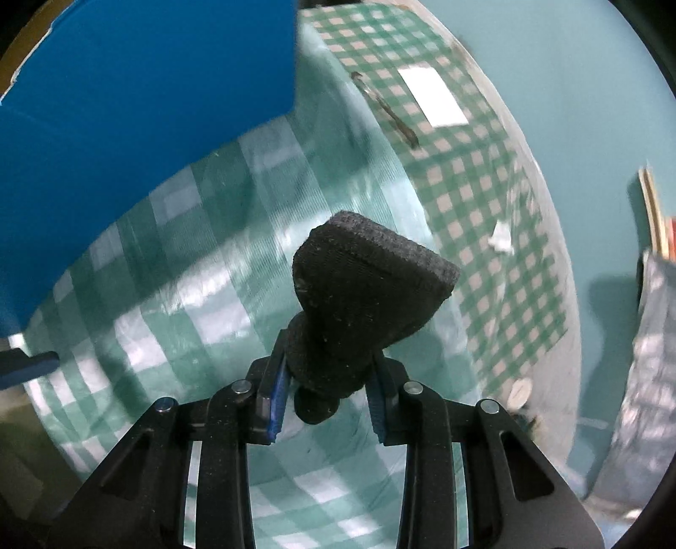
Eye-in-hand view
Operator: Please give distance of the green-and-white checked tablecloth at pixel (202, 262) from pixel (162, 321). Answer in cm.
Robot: about 4.1cm
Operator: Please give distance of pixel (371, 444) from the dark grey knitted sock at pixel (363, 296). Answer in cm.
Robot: about 11.2cm
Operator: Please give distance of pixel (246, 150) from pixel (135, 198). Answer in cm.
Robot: about 6.7cm
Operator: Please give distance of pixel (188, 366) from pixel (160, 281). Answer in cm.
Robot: about 4.8cm
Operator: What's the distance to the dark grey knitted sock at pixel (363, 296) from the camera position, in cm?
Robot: about 7.5cm
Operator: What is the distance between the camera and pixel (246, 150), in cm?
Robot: about 12.1cm
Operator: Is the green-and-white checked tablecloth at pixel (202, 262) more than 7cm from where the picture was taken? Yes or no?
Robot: yes
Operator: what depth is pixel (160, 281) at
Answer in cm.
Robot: about 11.7cm
